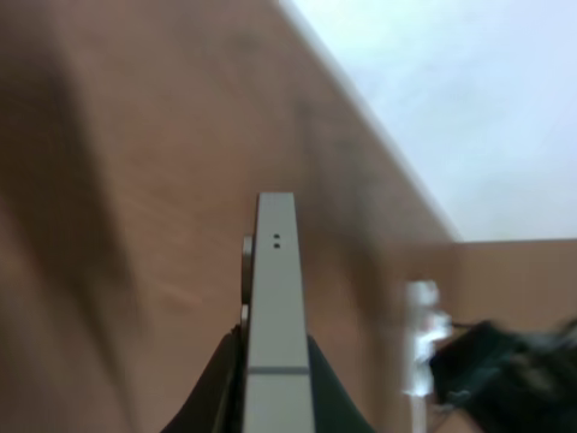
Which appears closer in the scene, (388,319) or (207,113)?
(207,113)

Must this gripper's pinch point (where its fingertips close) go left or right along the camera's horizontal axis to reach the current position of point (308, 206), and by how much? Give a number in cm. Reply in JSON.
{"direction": "right", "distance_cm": 2.6}

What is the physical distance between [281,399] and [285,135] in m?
0.397

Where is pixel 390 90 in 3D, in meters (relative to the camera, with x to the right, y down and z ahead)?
(0.146, -0.181, 0.564)

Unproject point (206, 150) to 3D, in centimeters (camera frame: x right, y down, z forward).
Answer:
(-7.1, -5.6, 33.4)

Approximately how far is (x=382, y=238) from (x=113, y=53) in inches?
20.82

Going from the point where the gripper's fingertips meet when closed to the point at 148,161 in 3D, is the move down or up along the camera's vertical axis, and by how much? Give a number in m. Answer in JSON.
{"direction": "up", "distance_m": 0.074}

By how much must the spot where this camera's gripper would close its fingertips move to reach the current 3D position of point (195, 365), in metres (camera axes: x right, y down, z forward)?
(-0.071, 0.084, 0.212)

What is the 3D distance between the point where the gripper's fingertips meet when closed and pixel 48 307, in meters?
0.184

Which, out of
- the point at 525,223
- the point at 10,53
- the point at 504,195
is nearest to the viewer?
the point at 10,53

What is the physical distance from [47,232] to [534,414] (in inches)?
12.75

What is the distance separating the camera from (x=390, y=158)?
744 millimetres

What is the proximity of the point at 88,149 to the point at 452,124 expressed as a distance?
0.551 m

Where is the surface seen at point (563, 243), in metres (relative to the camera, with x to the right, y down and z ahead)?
(0.713, 0.070, 1.018)

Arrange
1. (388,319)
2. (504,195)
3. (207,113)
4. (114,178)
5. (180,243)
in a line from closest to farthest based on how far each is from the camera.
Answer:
(114,178)
(180,243)
(207,113)
(388,319)
(504,195)

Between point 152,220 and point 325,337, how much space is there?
0.289 meters

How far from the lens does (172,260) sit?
0.971 feet

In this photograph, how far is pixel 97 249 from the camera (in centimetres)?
24.6

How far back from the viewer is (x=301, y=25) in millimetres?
469

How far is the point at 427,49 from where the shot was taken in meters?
0.481

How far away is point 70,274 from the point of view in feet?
0.756

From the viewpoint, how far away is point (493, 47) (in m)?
0.466

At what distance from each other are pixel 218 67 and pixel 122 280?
0.684 ft

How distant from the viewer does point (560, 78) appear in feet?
1.643

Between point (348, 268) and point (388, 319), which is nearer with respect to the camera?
point (348, 268)

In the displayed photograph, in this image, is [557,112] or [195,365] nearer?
[195,365]

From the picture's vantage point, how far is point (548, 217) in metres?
0.914
